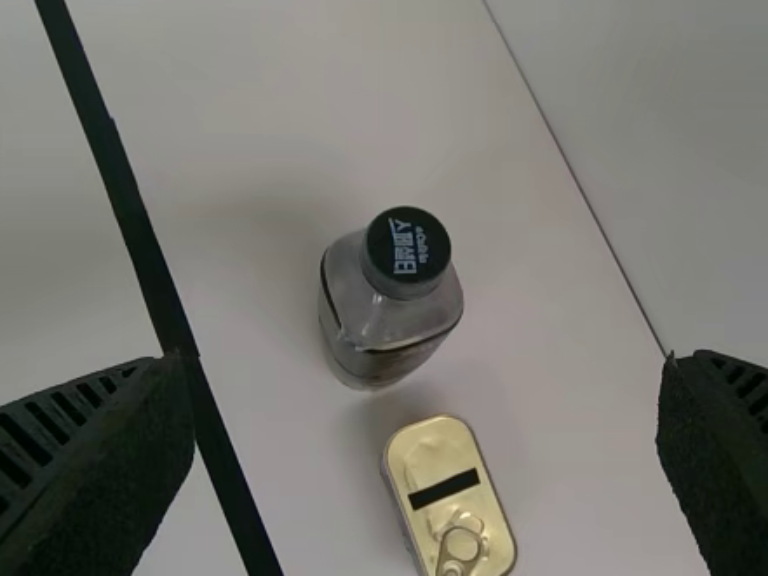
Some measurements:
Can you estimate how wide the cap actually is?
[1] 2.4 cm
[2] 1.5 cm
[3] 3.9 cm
[3] 3.9 cm
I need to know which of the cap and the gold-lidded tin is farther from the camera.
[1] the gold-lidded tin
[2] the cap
[1] the gold-lidded tin
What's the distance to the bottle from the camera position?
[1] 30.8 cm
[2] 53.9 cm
[1] 30.8 cm
